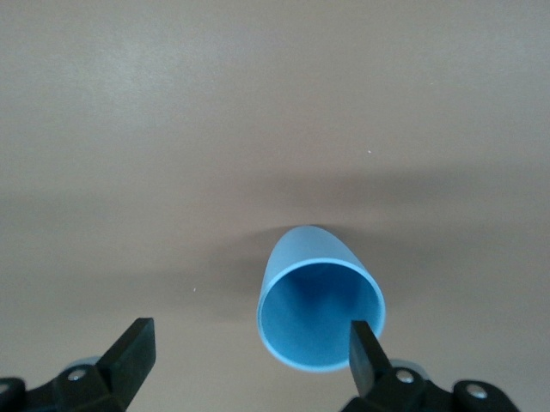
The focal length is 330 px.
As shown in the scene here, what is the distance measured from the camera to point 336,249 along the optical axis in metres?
0.23

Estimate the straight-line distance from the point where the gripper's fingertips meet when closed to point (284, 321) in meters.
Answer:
0.09

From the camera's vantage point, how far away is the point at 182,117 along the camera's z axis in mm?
272

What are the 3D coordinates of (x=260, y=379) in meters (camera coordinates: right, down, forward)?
(-0.017, 0.175, 0.336)

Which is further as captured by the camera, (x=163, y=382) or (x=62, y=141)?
(x=163, y=382)

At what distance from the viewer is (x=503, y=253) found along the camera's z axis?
30.4cm

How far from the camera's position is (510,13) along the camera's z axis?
255 mm

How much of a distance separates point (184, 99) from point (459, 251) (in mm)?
276

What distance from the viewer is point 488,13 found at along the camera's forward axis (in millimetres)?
255

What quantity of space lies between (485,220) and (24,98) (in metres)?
0.41

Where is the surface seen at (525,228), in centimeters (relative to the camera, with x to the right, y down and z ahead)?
(22.5, 1.9, 29.8)

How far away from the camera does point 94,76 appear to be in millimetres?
264

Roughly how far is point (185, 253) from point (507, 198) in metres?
0.29

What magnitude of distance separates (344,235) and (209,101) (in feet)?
0.53

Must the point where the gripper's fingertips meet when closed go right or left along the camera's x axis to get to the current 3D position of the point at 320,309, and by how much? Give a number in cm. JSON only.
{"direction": "right", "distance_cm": 4.6}

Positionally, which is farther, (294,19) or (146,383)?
(146,383)

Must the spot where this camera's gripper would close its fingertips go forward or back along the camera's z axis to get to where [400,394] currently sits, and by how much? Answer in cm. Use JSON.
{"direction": "back", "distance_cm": 6.8}

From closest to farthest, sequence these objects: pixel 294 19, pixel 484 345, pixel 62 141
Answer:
pixel 294 19 → pixel 62 141 → pixel 484 345

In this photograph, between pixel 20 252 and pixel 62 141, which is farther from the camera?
pixel 20 252

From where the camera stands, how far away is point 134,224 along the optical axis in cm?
29.4

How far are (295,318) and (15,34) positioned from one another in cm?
30.8

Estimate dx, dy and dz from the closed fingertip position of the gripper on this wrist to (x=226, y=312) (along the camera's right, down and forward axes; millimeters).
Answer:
(-38, 41, 153)

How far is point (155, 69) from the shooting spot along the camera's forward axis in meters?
0.26

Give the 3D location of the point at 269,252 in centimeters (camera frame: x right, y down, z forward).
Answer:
(-0.7, 4.1, 30.2)

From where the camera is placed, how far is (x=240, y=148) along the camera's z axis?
27.8 cm

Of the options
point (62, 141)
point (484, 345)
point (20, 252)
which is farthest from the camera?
point (484, 345)

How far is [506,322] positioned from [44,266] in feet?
1.45
